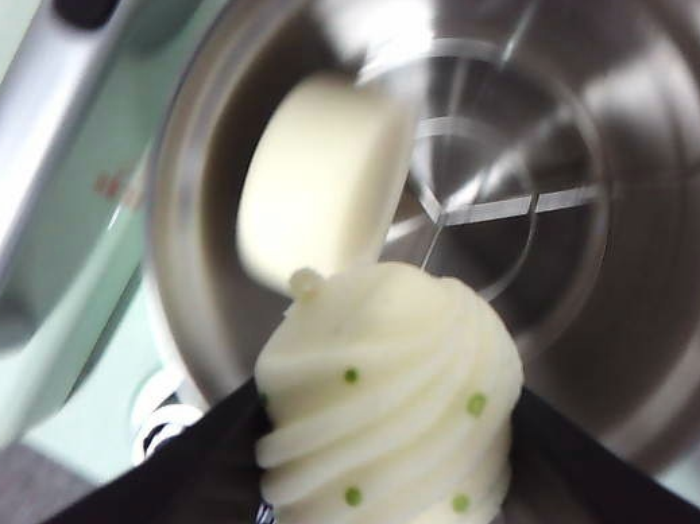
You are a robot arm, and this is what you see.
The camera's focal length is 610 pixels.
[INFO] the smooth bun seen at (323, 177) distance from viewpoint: 15.7 centimeters
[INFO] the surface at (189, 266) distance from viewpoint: 15.5 centimeters
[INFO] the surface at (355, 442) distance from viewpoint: 9.5 centimeters
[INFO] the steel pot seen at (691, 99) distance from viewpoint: 15.9 centimeters
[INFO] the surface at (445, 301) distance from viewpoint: 10.1 centimeters
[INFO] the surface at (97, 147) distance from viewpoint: 18.7 centimeters
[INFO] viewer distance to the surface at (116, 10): 15.6 centimeters
